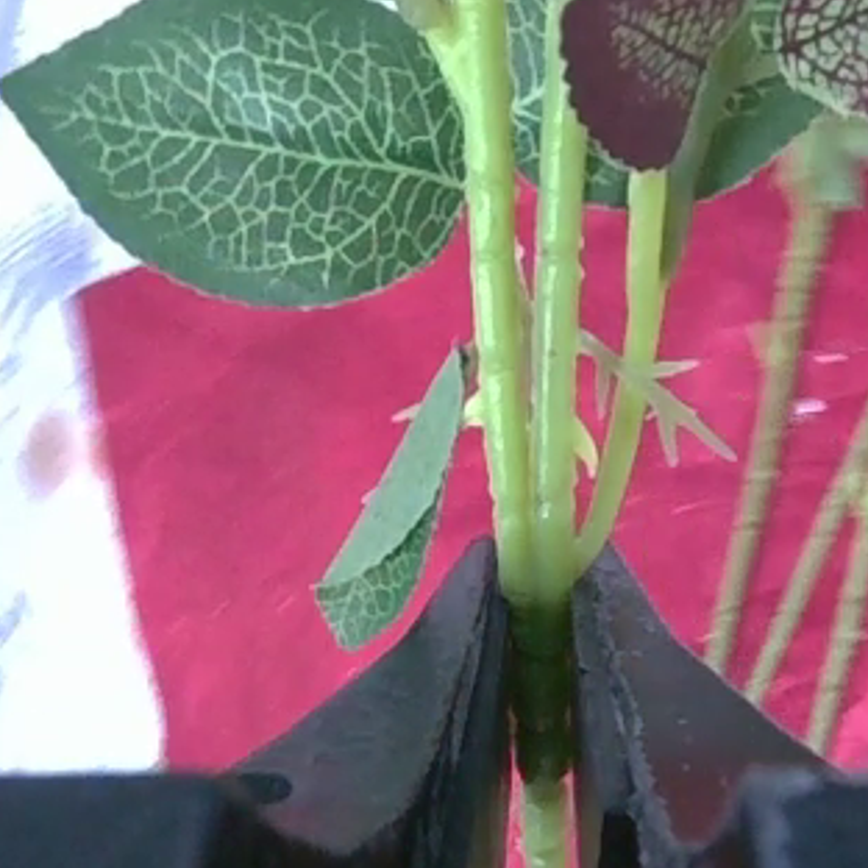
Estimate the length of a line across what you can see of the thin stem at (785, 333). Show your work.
True size ≈ 15.6 cm
Edge pixels: (737, 637), (816, 140)
Size in pixels = √((816 - 737)² + (637 - 140)²) = 503 px
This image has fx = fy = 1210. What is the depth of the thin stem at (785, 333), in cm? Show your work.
Distance = focal length × true size / size in pixels = 1210 × 15.6 / 503 = 37.5 cm
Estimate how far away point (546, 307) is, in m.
0.107
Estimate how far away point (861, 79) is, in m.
0.097
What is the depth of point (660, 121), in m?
0.098
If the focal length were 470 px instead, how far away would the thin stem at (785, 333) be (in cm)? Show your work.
Distance = focal length × true size / size in pixels = 470 × 15.6 / 503 = 14.6 cm
